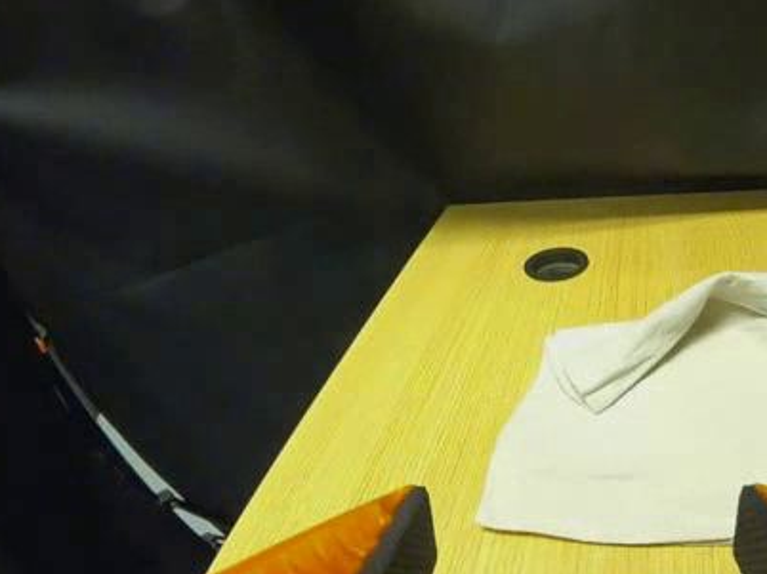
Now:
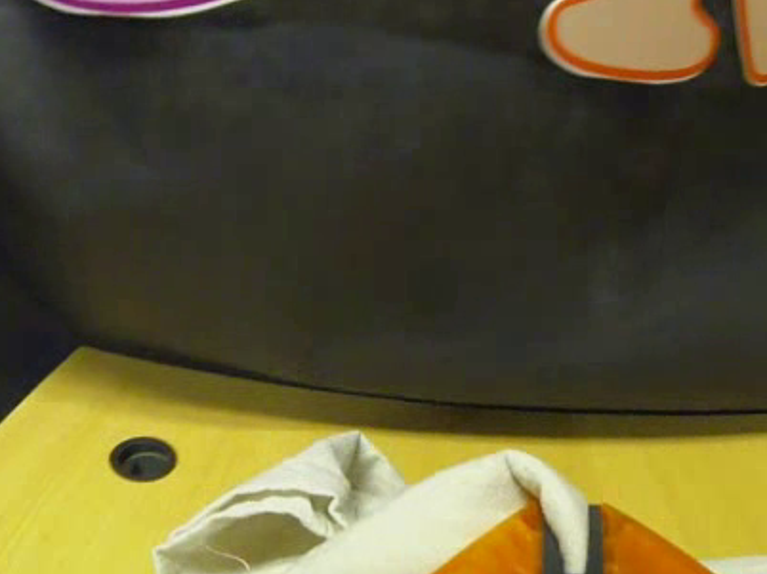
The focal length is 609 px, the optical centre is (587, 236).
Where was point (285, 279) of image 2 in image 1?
[685, 73]
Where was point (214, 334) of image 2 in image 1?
[619, 135]
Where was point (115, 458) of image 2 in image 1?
[529, 270]
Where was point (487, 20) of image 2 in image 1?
out of view
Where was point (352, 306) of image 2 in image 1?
[739, 90]
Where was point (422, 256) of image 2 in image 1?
out of view
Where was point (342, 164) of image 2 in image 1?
out of view
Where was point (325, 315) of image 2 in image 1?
[717, 101]
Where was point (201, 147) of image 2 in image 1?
out of view
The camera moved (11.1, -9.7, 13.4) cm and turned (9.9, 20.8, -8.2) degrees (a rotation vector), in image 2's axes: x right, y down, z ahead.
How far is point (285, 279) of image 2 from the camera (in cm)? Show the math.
Same point in image 1: (685, 73)
Lens distortion: too large to triangulate
Depth ≈ 35.7 cm
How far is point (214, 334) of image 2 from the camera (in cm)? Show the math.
Same point in image 1: (619, 135)
Lens distortion: too large to triangulate
Depth ≈ 36.9 cm
